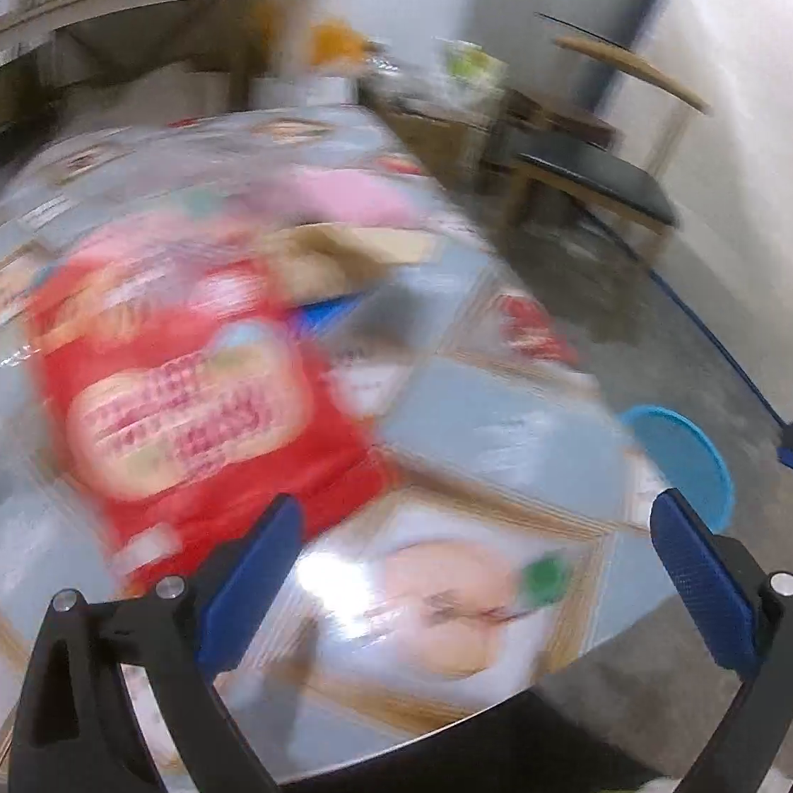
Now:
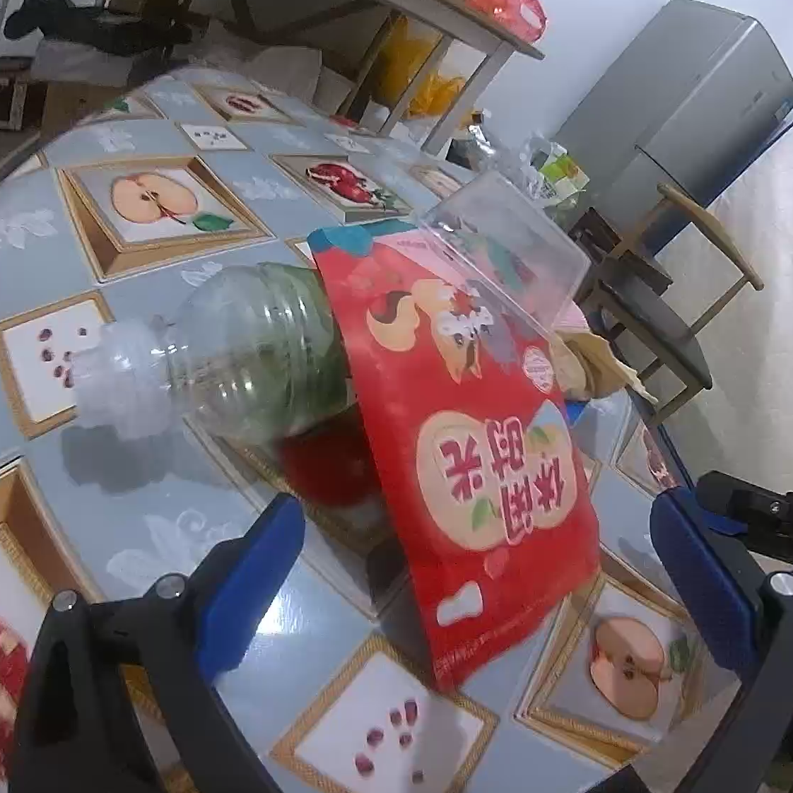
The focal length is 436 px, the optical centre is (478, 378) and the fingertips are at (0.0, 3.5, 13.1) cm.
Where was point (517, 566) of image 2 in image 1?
[213, 503]
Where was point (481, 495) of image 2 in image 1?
[147, 443]
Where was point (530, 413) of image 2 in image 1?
[204, 344]
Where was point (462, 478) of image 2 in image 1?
[121, 434]
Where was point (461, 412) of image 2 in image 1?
[117, 374]
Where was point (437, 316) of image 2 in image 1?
[99, 299]
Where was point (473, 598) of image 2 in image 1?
[159, 542]
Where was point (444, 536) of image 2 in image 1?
[111, 489]
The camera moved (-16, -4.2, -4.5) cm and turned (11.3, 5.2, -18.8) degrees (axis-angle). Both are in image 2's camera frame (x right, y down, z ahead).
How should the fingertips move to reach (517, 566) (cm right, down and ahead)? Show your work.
Same point in image 1: (213, 503)
Lens distortion: too large to triangulate
Depth: about 17.8 cm
Right of the camera: about 1.7 cm
Down from the camera: about 8.2 cm
From the fingertips = (right, down, depth) - fingertips = (1.7, 8.2, 17.8) - (0.0, 3.5, 13.1) = (1.7, 4.7, 4.7) cm
Between the fingers? no
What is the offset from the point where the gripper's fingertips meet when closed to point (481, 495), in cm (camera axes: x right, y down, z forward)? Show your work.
Same point in image 1: (147, 443)
Lens distortion: too large to triangulate
Depth: about 17.2 cm
Right of the camera = (x - centre x) * depth / focal length = (481 - 478) * 17.2 / 436 = 0.1 cm
Down from the camera = (y - centre y) * depth / focal length = (495 - 378) * 17.2 / 436 = 4.6 cm
From the fingertips = (right, down, depth) - fingertips = (0.1, 4.6, 17.2) - (0.0, 3.5, 13.1) = (0.1, 1.1, 4.1) cm
Between the fingers? no
